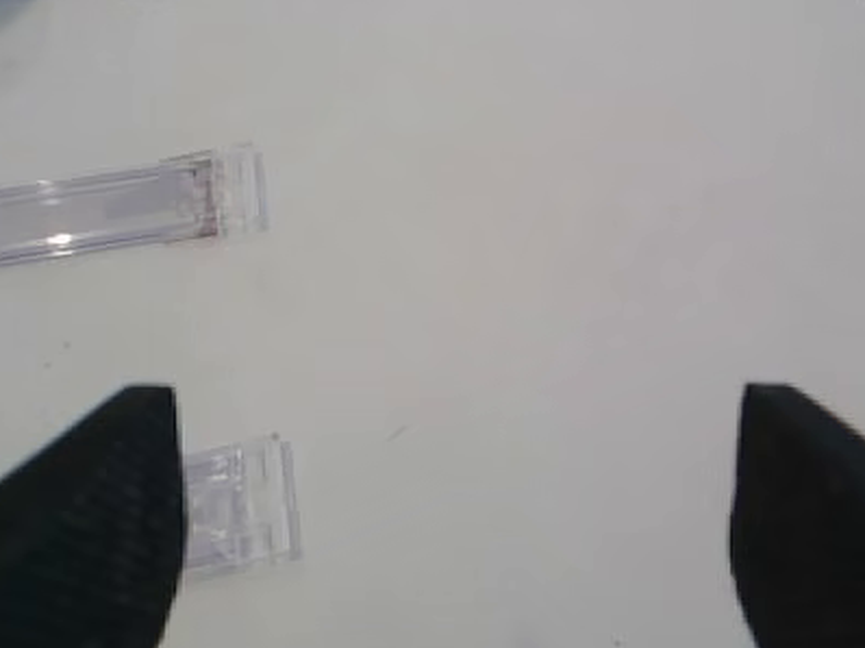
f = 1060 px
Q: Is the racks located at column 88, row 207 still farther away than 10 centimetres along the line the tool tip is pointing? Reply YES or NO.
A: YES
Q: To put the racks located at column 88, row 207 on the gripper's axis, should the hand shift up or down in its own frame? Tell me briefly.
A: It's down.
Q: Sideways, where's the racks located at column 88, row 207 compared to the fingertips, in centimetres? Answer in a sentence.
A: The lateral offset of the racks located at column 88, row 207 from the gripper fingertips is 13.8 centimetres to the left.
